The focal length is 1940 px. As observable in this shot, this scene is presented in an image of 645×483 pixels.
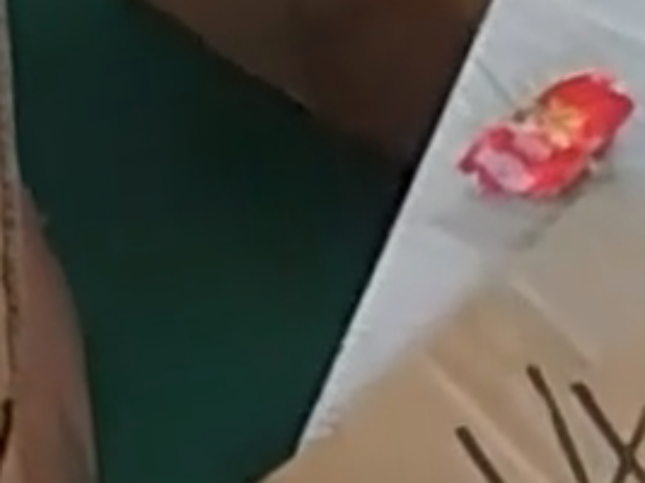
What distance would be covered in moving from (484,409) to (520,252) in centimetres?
3.8

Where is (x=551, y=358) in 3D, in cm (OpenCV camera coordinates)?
(4.2, 2.1, 35.0)

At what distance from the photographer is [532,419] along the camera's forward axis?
345 millimetres

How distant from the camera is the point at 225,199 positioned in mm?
1248

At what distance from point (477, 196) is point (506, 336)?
3.5cm

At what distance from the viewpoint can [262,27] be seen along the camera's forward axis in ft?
3.621

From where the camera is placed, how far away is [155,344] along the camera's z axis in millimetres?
1331

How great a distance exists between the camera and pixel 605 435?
0.342 m

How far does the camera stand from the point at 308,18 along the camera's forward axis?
3.480 ft

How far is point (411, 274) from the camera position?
14.80 inches

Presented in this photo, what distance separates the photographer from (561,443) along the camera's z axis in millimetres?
343

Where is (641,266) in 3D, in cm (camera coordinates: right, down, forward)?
(6.0, 0.5, 36.1)

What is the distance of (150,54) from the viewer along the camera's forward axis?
1258mm

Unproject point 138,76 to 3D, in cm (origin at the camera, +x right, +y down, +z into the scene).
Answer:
(-12.5, -11.2, 131.8)
